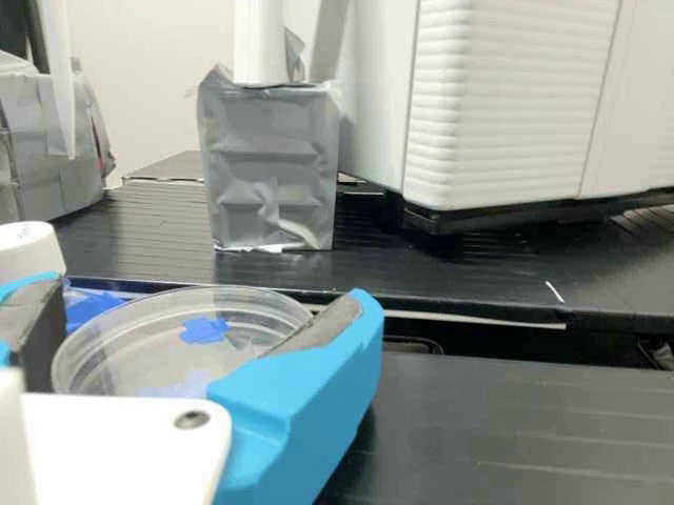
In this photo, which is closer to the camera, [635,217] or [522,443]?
[522,443]

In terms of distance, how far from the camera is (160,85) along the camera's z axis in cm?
90.5

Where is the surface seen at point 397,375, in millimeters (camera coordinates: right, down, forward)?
(22, 48, 180)

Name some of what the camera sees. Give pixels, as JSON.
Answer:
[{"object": "clear round dish", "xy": [159, 345]}]

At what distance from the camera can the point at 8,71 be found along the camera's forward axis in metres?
0.354

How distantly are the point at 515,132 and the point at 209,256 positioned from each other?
22.3 centimetres

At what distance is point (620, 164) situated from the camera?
35.1 centimetres

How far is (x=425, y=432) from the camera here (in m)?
0.152

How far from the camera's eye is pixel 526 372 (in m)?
0.182

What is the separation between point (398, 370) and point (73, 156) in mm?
278

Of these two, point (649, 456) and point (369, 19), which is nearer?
point (649, 456)

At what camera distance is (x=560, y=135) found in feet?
1.030

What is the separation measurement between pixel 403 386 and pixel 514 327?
0.378ft

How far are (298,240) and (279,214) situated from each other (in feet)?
0.078

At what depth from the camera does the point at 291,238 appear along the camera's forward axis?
0.335 meters

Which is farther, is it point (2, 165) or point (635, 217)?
point (635, 217)

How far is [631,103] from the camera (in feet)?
1.092

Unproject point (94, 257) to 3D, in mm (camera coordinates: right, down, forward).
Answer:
(-171, 4, 320)
